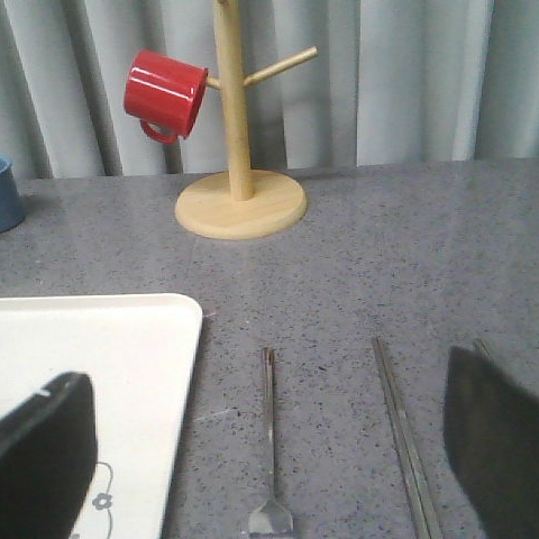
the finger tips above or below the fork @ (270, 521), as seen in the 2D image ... above
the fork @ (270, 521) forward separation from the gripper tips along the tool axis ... 5.7 in
